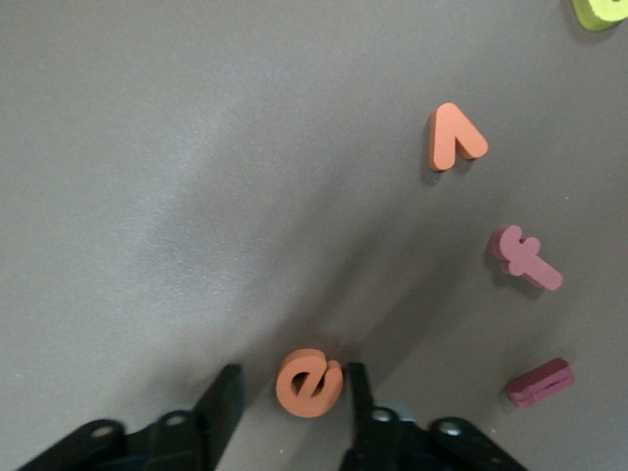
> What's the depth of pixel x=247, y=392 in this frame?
6 in
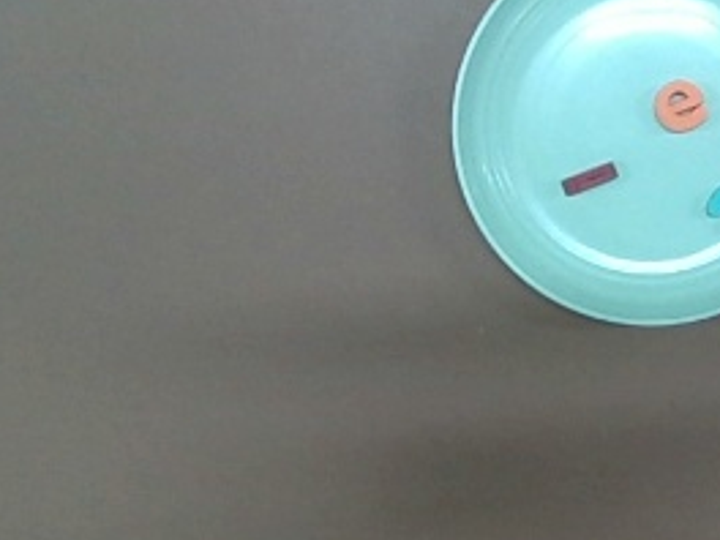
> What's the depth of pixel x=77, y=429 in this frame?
24 in
